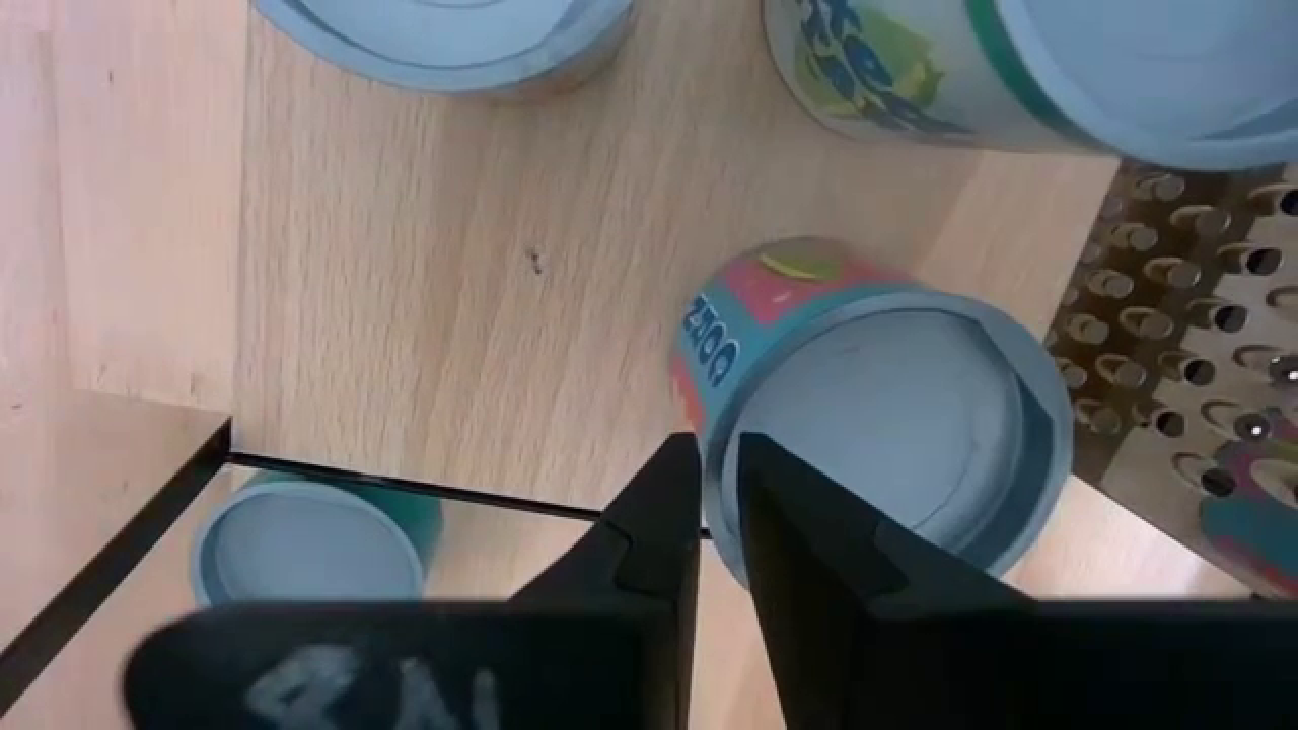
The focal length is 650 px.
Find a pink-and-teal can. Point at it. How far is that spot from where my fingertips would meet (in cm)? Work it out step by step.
Where the fingertips would meet: pixel (707, 474), depth ≈ 10.9 cm
Pink-and-teal can: pixel (893, 416), depth ≈ 11.9 cm
Ahead = object depth - fingertip depth = 11.9 - 10.9 = 1.0 cm
Right of the fingertips ≈ 3.5 cm
Down from the fingertips ≈ -0.9 cm
Total distance = √(ahead² + right² + down²) = √(1.0² + 3.5² + (-0.9)²) = 3.7 cm
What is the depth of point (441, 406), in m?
0.18
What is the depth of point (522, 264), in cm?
17.5
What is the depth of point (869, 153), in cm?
16.5
